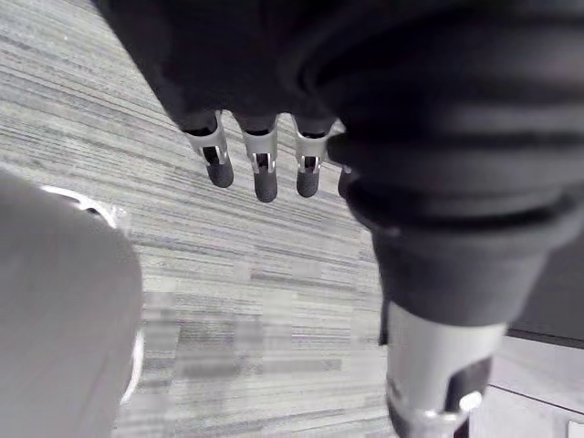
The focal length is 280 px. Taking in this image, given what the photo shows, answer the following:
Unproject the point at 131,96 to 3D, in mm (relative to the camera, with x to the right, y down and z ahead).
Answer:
(-302, -237, 495)

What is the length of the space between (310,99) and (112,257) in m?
0.138

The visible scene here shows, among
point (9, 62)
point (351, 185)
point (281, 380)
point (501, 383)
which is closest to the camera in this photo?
point (351, 185)

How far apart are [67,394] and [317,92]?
0.155 m

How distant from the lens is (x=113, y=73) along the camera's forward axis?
48.2cm

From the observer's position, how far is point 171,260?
1.713ft

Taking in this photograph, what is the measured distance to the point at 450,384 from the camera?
96mm

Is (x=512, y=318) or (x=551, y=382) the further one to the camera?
(x=551, y=382)

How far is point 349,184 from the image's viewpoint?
0.272 feet

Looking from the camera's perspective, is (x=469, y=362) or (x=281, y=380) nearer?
(x=469, y=362)

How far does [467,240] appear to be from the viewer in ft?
0.206

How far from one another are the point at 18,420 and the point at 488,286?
0.528 feet

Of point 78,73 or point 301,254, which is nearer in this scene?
point 78,73

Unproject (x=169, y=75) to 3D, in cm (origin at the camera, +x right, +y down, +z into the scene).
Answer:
(-4.0, -4.7, 8.5)

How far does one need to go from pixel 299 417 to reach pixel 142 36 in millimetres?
780

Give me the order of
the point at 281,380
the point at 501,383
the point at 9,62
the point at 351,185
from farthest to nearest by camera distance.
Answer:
1. the point at 501,383
2. the point at 281,380
3. the point at 9,62
4. the point at 351,185

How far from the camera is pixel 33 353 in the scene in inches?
4.08

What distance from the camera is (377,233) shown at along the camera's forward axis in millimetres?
77

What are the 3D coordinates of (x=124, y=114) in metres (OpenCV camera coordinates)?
(-0.310, -0.201, 0.488)

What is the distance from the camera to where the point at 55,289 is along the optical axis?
0.113m

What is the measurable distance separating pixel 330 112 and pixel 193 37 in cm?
4.0

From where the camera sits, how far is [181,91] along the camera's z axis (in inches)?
3.61

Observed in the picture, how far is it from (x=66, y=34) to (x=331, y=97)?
616 millimetres
